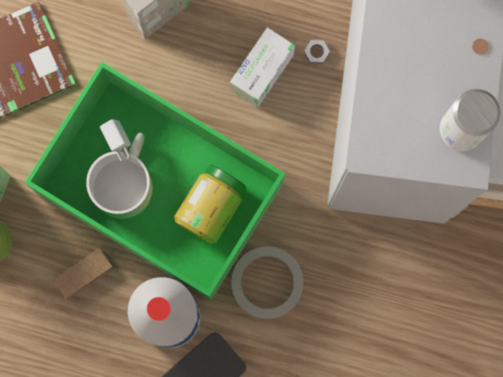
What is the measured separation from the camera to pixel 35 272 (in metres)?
2.36

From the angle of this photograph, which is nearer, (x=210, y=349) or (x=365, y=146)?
(x=365, y=146)

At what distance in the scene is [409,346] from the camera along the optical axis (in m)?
2.35

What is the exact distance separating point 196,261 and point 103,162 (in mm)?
195

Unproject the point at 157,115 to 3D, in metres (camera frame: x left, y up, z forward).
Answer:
(0.137, 0.106, 2.386)

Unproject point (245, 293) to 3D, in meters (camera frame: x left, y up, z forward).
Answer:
(0.009, -0.152, 2.360)

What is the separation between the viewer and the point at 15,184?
7.799ft

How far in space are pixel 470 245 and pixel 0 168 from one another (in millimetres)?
683

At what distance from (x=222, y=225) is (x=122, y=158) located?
176mm

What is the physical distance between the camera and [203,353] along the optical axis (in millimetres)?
2342

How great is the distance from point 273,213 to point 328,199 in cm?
8.1

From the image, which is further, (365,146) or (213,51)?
(213,51)

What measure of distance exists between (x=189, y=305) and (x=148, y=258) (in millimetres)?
155

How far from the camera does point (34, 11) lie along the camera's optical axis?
2392 mm

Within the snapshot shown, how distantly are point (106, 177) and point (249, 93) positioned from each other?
0.803ft

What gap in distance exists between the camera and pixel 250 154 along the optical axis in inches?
89.07

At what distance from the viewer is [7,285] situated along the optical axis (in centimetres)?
236.0

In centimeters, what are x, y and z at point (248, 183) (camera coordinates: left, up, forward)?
(0.4, 0.7, 237.5)

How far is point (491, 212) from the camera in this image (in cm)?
237.5

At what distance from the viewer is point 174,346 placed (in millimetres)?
2289
